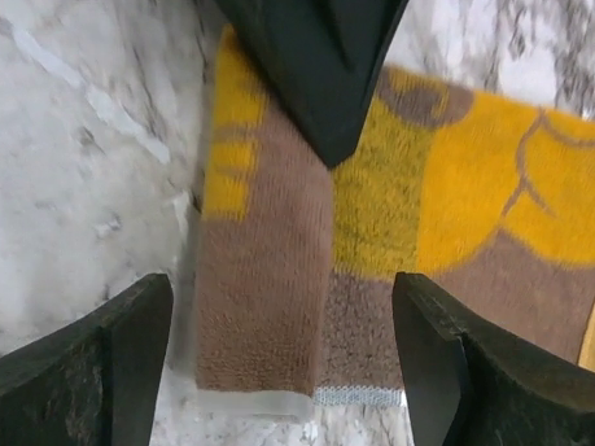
**Question:** Find out if the point at x=38, y=139 is farther than 92 millimetres from the camera
True or false?
**Answer:** true

**Question:** Find out if the point at x=466, y=125 is farther than 400 millimetres from the camera
True or false?
**Answer:** false

**Question:** Find out if the point at x=521, y=125 is farther than 180 millimetres from the camera
True or false?
**Answer:** true

**Question:** Find out if the point at x=446, y=402 is farther than 210 millimetres from the camera
True or false?
**Answer:** false

**Question:** Find out if the point at x=328, y=200 is farther than 99 millimetres from the camera
True or false?
**Answer:** true

**Question:** Find out if the point at x=513, y=34 is farther than 200 millimetres from the camera
True or false?
**Answer:** true

